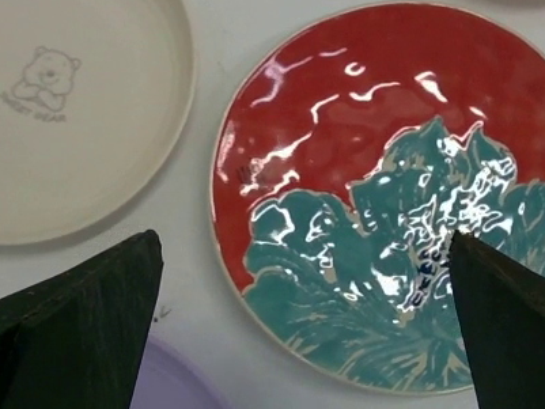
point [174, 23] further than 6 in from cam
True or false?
True

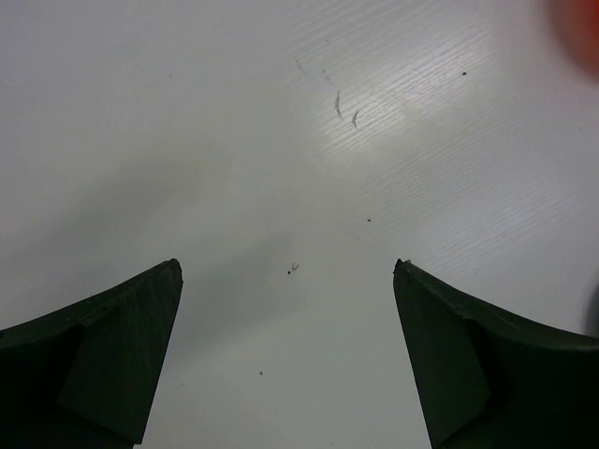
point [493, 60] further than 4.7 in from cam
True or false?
True

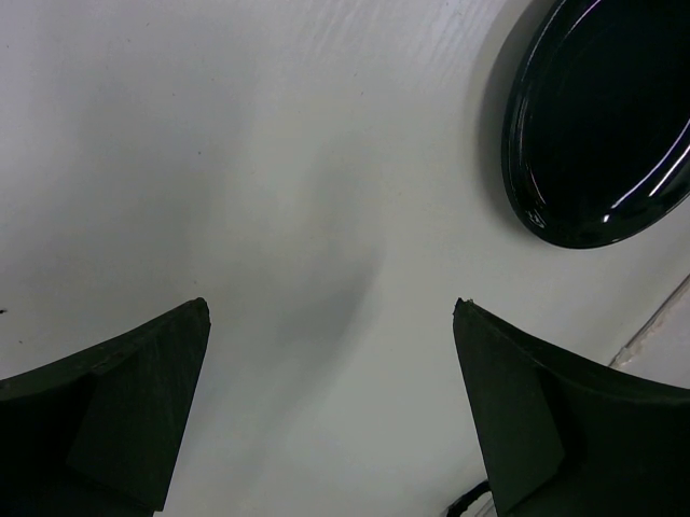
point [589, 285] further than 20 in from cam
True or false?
False

